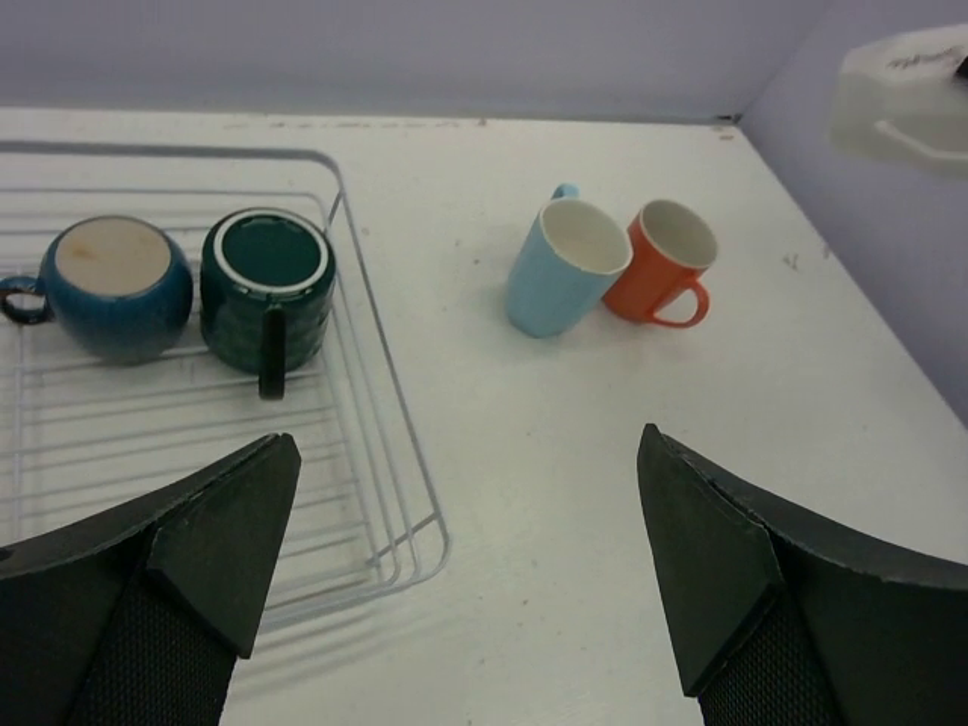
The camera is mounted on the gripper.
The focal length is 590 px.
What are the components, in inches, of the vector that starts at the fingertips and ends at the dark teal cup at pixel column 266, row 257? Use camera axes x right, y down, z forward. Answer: (-5.3, -3.7, 8.7)
